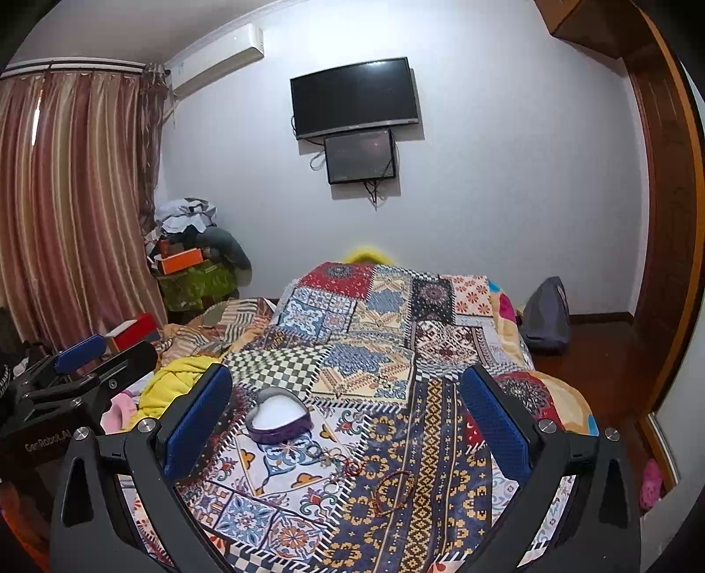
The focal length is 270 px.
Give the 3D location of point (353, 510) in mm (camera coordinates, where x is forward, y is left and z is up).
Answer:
(249, -11, -263)

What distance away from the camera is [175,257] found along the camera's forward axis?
1480mm

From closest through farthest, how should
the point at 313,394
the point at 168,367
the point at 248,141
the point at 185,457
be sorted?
the point at 185,457 < the point at 313,394 < the point at 168,367 < the point at 248,141

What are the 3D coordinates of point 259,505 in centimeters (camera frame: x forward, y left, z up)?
(24.6, 10.3, -26.2)

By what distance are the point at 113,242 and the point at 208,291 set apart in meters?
0.85

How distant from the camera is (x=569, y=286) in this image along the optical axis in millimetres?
1353

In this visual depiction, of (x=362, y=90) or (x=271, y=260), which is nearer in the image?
(x=362, y=90)

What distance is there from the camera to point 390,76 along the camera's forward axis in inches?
45.90

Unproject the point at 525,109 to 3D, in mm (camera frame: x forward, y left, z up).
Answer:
(1057, -1074, 1075)

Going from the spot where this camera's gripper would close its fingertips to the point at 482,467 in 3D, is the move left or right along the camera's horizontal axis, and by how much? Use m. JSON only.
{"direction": "right", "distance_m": 0.161}

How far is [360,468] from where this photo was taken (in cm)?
31.1

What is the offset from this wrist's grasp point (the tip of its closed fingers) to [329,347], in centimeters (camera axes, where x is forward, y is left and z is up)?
(43.8, 3.0, -8.1)

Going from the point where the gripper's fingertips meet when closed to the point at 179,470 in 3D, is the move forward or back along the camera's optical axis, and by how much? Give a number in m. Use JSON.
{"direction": "back", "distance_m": 0.068}

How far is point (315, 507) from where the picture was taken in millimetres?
254

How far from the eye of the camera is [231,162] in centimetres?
168.3

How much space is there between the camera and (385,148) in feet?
4.40

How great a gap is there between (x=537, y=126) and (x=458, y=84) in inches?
20.99

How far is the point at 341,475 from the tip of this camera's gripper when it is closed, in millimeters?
271

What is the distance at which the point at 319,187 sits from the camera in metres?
1.60

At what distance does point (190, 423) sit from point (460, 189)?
1618 millimetres

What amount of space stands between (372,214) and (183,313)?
1481 mm

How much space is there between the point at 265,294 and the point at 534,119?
2.22m

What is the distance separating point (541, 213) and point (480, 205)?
16.37 inches

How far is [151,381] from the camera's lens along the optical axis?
563 mm

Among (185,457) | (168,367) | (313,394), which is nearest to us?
(185,457)

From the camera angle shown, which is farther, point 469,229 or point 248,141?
point 248,141
